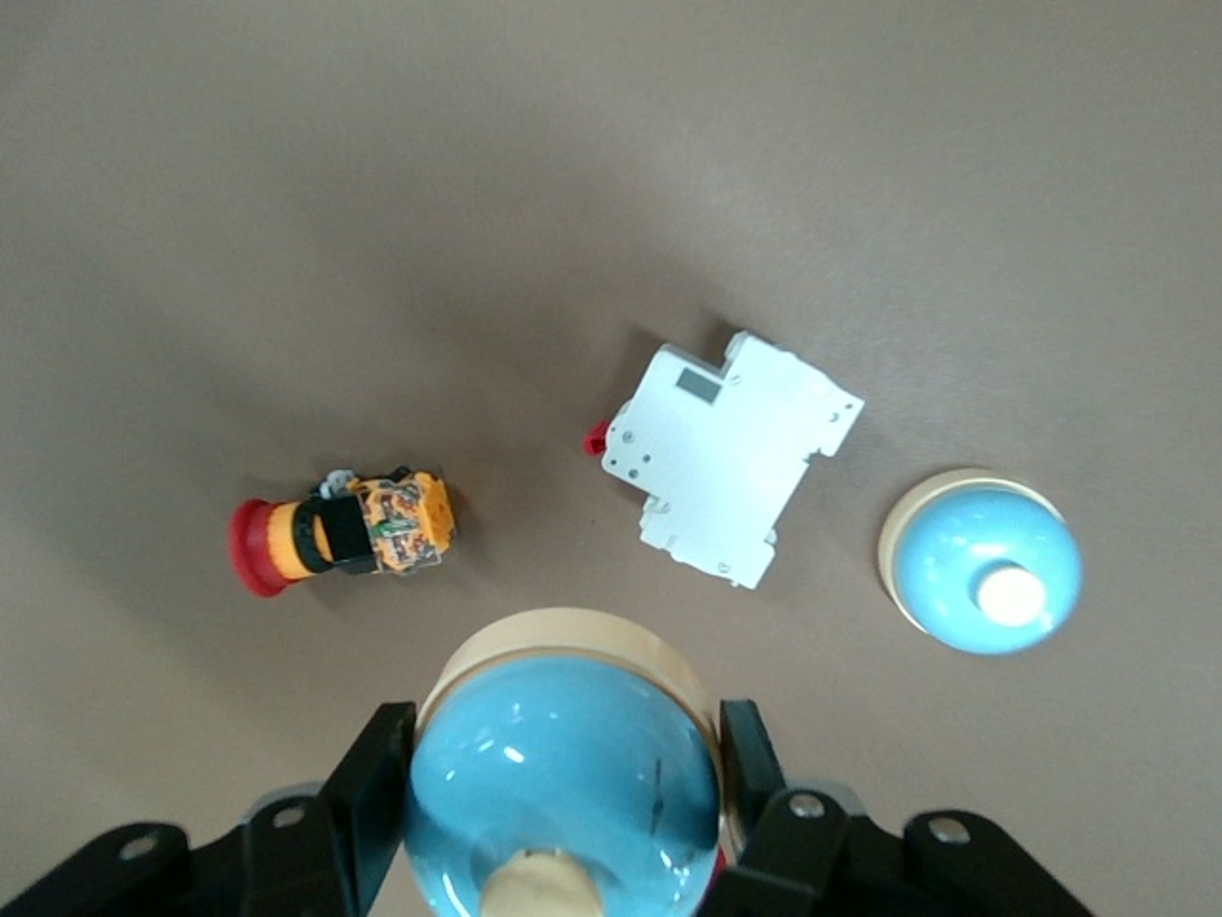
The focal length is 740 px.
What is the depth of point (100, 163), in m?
0.28
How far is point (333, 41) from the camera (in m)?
0.26
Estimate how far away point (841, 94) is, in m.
0.24
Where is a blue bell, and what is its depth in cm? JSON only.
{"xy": [566, 772], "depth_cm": 11.7}
